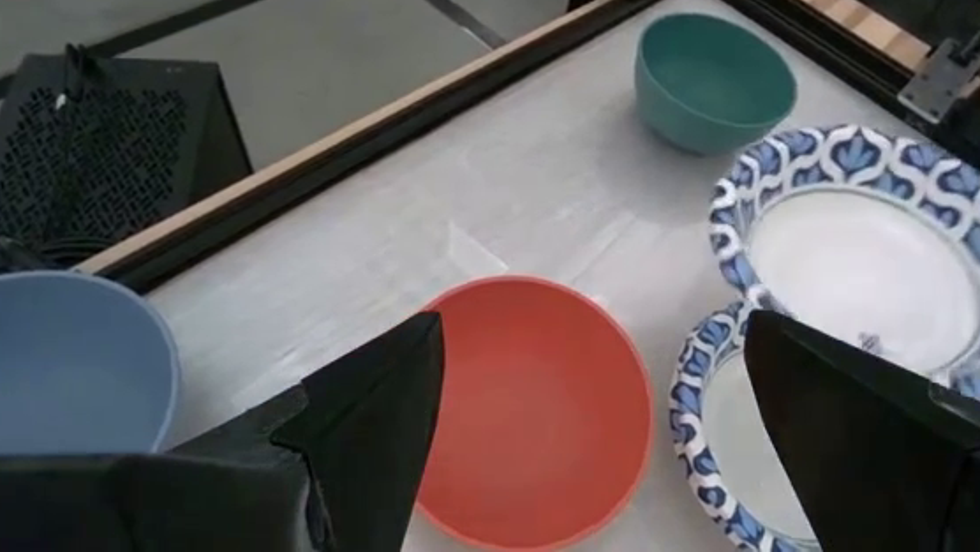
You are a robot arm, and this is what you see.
Is the breadth of the dark green bowl at pixel (x=716, y=83) smaller than 20 cm? Yes or no?
=> yes
What is the distance between the camera and the orange bowl at pixel (x=543, y=429)? Tell me briefly.
=> 36.9 cm or so.
depth of the dark green bowl at pixel (x=716, y=83)
Tell me briefly.
=> About 60.0 cm.
